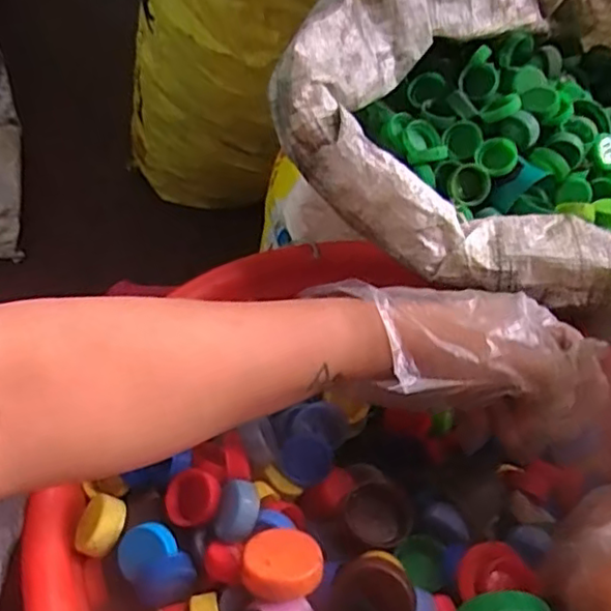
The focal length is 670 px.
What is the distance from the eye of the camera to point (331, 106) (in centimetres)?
42.0

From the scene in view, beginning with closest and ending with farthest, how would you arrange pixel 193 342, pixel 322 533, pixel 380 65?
pixel 193 342, pixel 322 533, pixel 380 65

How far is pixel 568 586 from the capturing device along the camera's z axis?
0.318 metres

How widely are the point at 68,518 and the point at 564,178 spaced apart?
0.420 metres

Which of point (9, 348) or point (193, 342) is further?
point (193, 342)

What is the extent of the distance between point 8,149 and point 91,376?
694 mm

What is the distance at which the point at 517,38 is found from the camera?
0.545m

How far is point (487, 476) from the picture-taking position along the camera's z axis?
410mm

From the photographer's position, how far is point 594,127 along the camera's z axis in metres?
0.539

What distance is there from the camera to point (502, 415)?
378 mm

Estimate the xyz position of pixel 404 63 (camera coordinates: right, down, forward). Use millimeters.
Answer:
(77, -188, 528)

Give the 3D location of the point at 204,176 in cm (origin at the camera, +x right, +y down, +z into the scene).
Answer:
(-12.3, -15.6, 81.9)

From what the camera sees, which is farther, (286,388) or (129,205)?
(129,205)

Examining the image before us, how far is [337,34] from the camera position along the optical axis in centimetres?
44.8

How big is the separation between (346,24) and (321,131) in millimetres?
92

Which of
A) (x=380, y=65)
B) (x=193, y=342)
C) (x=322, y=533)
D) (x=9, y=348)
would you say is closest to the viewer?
(x=9, y=348)

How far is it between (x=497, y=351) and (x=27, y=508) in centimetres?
26.0

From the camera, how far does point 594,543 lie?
0.311m

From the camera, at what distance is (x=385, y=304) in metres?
0.334

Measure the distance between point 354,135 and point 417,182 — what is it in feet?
0.157

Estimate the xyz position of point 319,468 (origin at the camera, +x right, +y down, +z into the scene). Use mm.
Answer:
(8, 97, 392)

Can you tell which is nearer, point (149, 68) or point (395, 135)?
point (395, 135)

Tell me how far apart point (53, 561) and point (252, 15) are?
1.548ft
